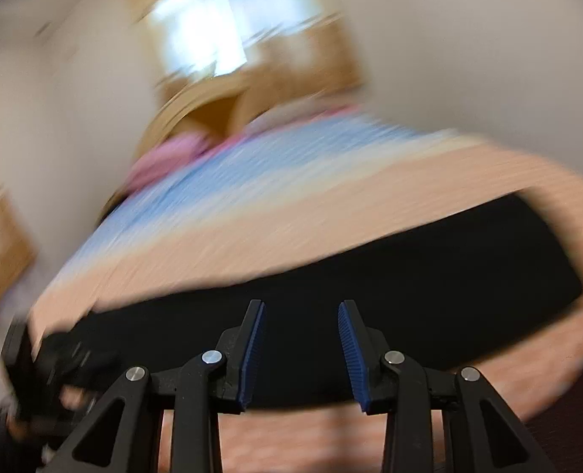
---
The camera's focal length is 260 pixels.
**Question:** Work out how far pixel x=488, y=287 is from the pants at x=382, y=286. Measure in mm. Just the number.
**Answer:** 88

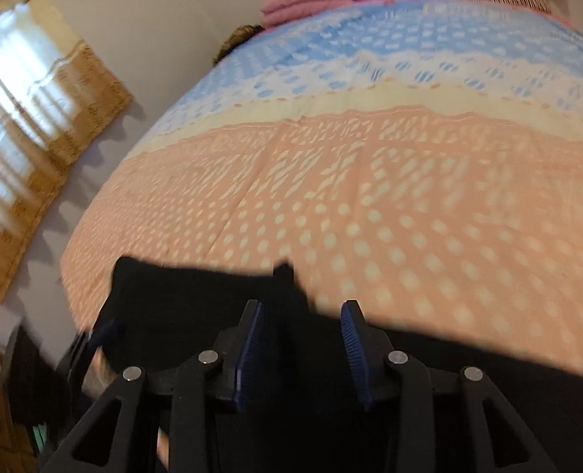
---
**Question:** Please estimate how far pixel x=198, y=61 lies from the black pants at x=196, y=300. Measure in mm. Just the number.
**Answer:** 2139

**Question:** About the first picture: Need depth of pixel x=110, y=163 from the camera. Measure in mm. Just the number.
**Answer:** 1935

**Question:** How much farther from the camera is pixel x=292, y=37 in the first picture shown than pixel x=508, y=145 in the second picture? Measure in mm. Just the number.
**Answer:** 1279

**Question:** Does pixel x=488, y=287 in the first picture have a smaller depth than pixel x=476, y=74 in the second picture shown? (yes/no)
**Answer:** Yes.

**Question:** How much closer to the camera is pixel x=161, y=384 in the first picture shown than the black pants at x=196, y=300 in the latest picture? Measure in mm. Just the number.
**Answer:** 148

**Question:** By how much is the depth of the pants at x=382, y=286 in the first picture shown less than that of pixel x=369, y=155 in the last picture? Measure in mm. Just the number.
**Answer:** 40

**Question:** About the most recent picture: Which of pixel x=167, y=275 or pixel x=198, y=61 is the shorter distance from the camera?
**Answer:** pixel x=167, y=275

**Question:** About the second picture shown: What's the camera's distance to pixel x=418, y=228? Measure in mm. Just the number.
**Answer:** 177

